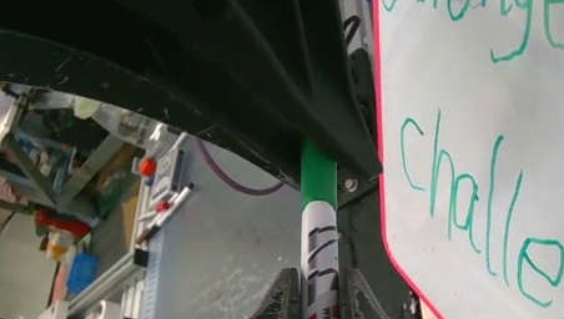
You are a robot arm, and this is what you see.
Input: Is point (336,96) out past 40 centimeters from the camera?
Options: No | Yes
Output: No
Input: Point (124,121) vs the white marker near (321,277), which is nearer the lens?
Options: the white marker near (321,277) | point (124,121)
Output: the white marker near (321,277)
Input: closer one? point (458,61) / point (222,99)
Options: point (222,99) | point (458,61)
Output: point (222,99)
